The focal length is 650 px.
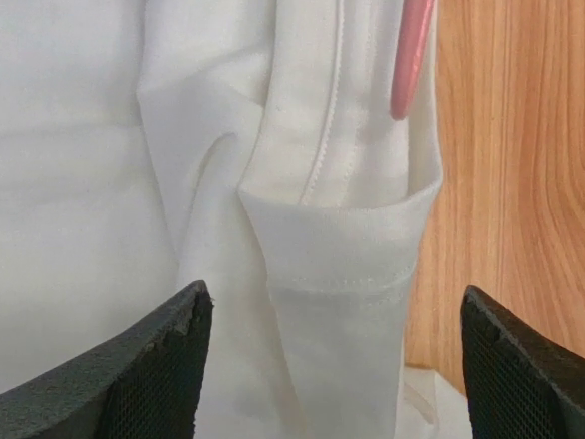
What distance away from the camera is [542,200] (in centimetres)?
22.3

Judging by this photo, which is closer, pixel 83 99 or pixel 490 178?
pixel 83 99

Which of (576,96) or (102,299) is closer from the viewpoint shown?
(102,299)

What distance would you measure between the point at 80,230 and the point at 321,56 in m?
0.085

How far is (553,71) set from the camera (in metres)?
0.218

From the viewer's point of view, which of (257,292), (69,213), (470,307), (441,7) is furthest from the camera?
(441,7)

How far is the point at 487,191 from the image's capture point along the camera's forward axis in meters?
0.221

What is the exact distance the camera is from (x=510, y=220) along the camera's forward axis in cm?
22.3

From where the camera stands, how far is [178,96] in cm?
18.3

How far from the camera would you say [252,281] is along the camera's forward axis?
0.563 feet

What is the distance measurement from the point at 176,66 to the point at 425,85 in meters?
0.071

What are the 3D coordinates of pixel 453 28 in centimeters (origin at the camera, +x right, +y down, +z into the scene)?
(5.4, -6.4, 21.4)

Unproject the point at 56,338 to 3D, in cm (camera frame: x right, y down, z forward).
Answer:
(-6.8, 3.5, 19.4)

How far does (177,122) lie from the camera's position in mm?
182

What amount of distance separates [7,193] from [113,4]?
0.204 ft

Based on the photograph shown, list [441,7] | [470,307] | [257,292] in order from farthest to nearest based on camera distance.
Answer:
[441,7], [257,292], [470,307]

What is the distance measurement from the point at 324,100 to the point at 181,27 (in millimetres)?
45

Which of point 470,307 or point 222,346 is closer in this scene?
point 470,307

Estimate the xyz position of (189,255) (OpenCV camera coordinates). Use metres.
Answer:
(-0.027, 0.009, 0.175)

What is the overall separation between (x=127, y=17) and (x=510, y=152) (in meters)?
0.131

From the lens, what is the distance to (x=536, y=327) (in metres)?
0.227

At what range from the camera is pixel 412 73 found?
18.0 cm
